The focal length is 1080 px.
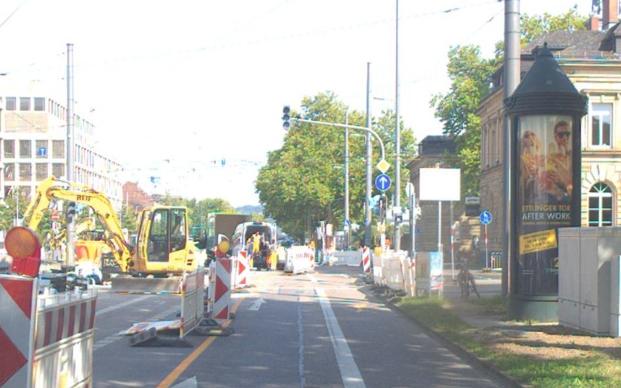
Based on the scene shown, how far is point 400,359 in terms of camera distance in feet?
49.7

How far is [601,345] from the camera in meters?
15.5

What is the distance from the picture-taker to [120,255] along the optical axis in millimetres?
33225

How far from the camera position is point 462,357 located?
15676 mm

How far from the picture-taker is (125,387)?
1133 centimetres

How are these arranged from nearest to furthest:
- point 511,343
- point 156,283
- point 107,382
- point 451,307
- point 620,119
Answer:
point 107,382, point 511,343, point 451,307, point 156,283, point 620,119

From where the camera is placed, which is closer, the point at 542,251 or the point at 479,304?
the point at 542,251

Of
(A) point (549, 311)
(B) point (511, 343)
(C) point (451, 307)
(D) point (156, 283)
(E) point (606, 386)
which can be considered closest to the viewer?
(E) point (606, 386)

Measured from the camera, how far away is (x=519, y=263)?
21628 mm

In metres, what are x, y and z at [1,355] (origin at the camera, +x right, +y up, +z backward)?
(-1.99, -0.99, -6.95)

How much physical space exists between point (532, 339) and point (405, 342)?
89.6 inches

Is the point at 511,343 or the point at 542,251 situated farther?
the point at 542,251

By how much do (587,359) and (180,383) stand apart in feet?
17.9

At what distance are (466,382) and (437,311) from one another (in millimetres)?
10707

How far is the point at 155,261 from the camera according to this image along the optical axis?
32710mm

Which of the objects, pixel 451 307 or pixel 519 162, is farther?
pixel 451 307

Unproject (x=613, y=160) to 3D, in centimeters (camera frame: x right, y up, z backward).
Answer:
(1553, 165, -5516)

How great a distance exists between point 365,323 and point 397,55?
35.6 m

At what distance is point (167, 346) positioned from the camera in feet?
53.4

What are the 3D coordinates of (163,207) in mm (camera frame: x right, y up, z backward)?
(-4474, -375, -32852)

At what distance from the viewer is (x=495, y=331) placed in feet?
59.0

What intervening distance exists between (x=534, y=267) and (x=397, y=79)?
35356 mm

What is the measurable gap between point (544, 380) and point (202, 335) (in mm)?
8085
